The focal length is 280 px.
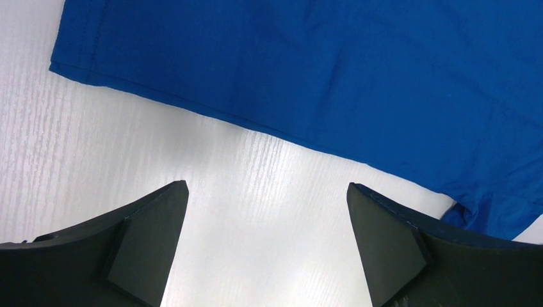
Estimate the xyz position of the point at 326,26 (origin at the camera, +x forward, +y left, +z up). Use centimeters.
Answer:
(21.0, -4.2, 9.7)

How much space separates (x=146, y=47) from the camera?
6.67 inches

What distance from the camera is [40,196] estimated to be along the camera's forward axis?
171 millimetres

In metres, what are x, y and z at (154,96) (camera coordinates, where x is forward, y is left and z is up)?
(0.179, 0.076, 0.037)

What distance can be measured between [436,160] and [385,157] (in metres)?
0.075

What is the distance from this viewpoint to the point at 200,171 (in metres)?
0.205

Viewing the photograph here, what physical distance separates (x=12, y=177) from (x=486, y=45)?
41.4 cm

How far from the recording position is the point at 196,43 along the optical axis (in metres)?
0.180

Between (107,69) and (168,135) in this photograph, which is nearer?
(107,69)

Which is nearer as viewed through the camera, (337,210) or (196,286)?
(196,286)

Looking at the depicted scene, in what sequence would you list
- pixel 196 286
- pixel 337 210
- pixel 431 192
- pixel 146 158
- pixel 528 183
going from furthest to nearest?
pixel 528 183 > pixel 431 192 > pixel 337 210 > pixel 196 286 > pixel 146 158

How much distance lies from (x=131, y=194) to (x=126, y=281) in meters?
0.117

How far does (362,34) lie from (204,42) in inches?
5.01

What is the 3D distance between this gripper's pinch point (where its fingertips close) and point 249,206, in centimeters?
8.5

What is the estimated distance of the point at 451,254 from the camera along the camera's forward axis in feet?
0.214

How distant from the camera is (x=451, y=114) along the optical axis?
28.9 centimetres

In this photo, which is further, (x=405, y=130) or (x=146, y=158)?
(x=405, y=130)

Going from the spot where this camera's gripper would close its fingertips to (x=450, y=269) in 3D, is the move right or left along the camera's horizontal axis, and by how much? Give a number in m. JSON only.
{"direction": "right", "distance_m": 0.046}

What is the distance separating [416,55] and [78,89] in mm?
268

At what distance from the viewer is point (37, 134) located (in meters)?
0.162

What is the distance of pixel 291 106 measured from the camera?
8.58 inches

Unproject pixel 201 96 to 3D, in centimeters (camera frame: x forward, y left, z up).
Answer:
(19.0, 4.8, 4.0)

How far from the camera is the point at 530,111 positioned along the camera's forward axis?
1.120 ft

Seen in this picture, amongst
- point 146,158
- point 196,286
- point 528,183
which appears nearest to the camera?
point 146,158

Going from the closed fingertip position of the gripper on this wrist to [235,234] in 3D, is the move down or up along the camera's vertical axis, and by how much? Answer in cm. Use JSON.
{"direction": "down", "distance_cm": 4.9}

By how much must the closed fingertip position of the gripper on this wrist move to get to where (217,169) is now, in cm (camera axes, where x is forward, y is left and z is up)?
(6.1, 3.8, 0.7)

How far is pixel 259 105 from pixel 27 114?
141 millimetres
